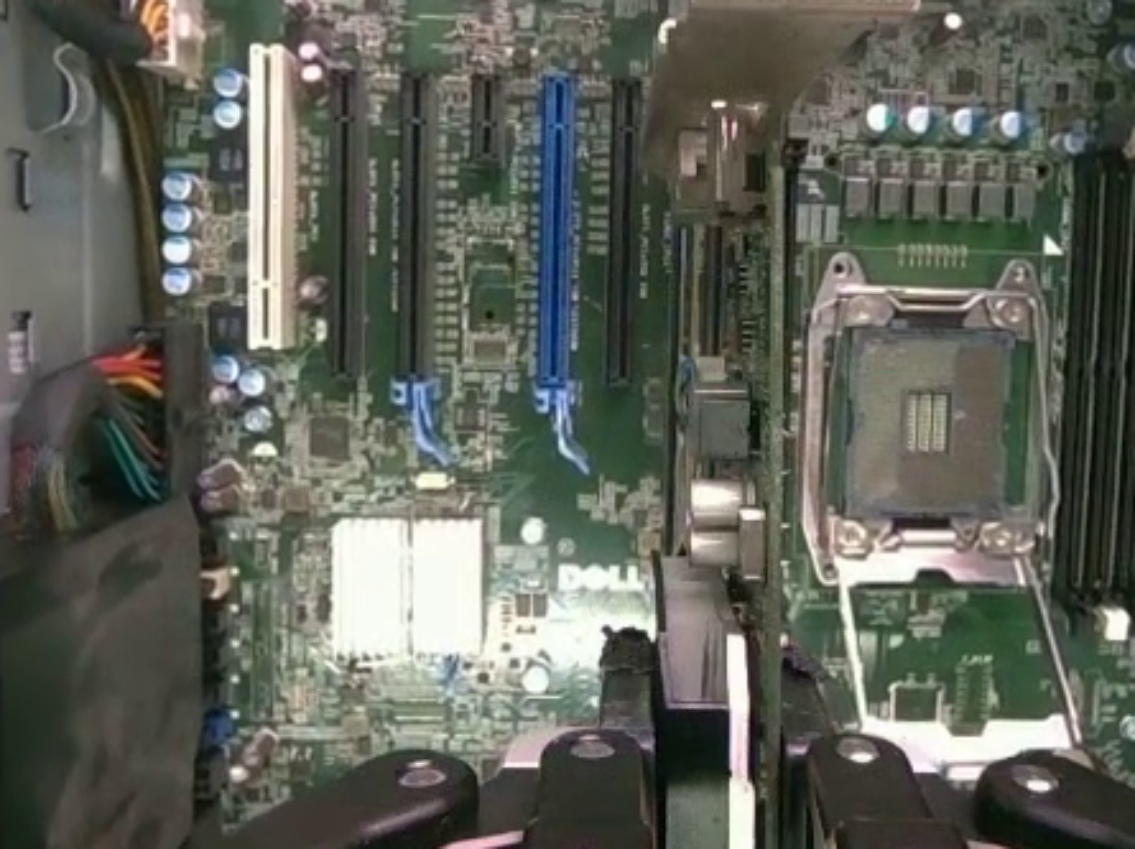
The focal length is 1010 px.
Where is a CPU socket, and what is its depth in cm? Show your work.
Location: (924, 462)
Edges: (925, 570), (930, 290)
Size in the image = sqrt((930 - 925)**2 + (570 - 290)**2) = 280 px
Physical size ~ 8.6 cm
Depth = focal length * physical size / size in the image = 1010 * 8.6 / 280 = 31.0 cm
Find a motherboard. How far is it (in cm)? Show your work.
Location: (460, 304)
Edges: (213, 372), (1075, 367)
Size in the image = sqrt((1075 - 213)**2 + (372 - 367)**2) = 862 px
Physical size ~ 26.1 cm
Depth = focal length * physical size / size in the image = 1010 * 26.1 / 862 = 30.6 cm
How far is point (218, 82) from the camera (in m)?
0.286
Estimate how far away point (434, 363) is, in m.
0.301
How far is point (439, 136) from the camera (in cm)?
29.8
